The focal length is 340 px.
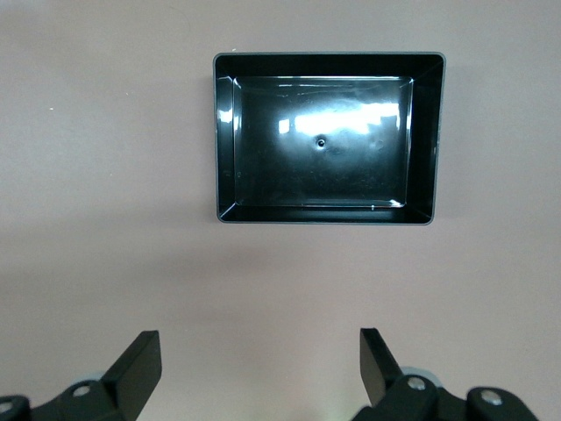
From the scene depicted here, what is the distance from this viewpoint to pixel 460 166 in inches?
22.67

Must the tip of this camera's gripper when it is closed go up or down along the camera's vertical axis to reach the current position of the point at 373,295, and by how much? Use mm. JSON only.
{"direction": "down", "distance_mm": 93}

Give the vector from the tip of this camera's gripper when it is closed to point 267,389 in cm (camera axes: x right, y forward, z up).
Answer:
(-1.9, 49.9, -29.0)

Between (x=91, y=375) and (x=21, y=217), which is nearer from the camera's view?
(x=21, y=217)

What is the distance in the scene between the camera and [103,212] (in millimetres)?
615

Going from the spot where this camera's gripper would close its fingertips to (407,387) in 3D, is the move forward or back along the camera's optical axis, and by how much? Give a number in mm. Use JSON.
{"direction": "back", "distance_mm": 62}

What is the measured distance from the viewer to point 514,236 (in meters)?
0.591

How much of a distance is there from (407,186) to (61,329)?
2.324 feet

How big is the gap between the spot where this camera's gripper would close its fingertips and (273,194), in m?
0.446

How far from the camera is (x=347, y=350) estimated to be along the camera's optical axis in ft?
2.104

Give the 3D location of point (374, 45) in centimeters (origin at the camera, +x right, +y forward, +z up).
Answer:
(15.0, 55.1, 27.2)

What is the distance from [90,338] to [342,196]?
0.560 metres

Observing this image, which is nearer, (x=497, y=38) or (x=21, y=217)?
(x=497, y=38)

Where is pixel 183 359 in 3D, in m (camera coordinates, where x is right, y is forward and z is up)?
(-0.193, 0.658, -0.287)

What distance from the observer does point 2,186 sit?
2.013 feet

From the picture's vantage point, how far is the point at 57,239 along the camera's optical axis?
2.058 feet

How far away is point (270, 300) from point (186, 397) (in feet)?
0.892

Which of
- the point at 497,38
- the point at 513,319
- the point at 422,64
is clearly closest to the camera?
the point at 422,64

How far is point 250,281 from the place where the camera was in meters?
0.627

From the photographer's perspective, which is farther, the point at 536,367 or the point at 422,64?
the point at 536,367

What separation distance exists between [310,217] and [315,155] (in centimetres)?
11.5

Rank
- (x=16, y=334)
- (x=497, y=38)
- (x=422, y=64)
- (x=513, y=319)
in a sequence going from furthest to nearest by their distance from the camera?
(x=16, y=334), (x=513, y=319), (x=497, y=38), (x=422, y=64)

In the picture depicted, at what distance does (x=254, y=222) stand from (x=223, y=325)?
0.804 ft

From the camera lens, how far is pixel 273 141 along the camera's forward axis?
1.919ft

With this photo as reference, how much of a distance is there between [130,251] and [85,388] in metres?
0.566

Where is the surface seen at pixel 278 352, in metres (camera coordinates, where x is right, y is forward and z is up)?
(-0.008, 0.648, -0.269)

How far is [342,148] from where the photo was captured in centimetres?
58.1
